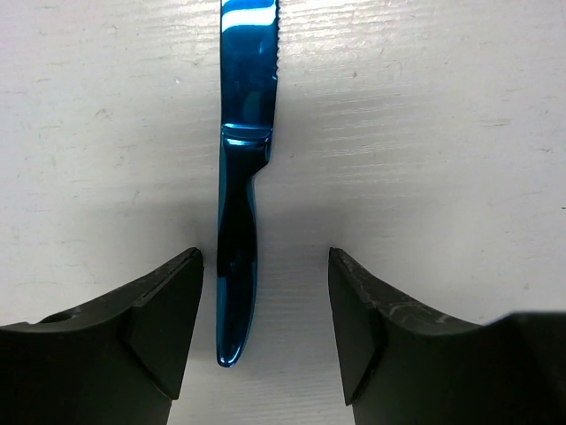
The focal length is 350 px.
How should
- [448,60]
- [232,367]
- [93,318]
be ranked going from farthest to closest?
[232,367] → [448,60] → [93,318]

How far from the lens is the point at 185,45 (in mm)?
119

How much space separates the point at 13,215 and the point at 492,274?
0.682 feet

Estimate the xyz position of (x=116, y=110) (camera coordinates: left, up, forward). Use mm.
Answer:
(59, 39, 127)

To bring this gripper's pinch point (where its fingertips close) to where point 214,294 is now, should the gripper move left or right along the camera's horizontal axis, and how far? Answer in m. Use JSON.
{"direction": "left", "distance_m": 0.023}

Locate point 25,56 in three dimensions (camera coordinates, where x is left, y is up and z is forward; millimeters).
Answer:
(87, 56, 120)

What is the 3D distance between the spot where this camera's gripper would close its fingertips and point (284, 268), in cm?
1.1

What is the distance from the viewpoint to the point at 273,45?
4.64 inches

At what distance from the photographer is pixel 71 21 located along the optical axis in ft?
0.38

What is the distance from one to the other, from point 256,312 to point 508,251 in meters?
0.12

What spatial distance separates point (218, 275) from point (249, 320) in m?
0.03

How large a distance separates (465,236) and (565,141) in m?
0.05

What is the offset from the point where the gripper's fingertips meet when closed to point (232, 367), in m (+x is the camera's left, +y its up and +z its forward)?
(0.017, -0.060, 0.026)

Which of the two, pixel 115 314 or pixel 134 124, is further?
pixel 134 124

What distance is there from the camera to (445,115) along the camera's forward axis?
5.03 inches

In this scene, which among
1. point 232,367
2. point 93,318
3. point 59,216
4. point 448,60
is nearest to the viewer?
point 93,318

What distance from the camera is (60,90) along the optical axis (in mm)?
124

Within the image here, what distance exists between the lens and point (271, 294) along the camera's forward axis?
0.517 ft

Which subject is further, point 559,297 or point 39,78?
point 559,297

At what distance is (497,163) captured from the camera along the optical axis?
0.442 ft

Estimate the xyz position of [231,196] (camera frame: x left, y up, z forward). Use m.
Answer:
(0.018, 0.008, 0.136)

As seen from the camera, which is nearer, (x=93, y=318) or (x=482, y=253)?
(x=93, y=318)

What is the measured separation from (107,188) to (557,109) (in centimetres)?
17.4

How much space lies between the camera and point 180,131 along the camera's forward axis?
5.11 inches

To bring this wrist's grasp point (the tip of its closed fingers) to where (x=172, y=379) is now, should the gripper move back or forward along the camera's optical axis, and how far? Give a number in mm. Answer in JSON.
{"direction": "back", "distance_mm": 42}

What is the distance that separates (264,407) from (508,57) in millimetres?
193

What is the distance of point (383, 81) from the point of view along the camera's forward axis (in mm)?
123
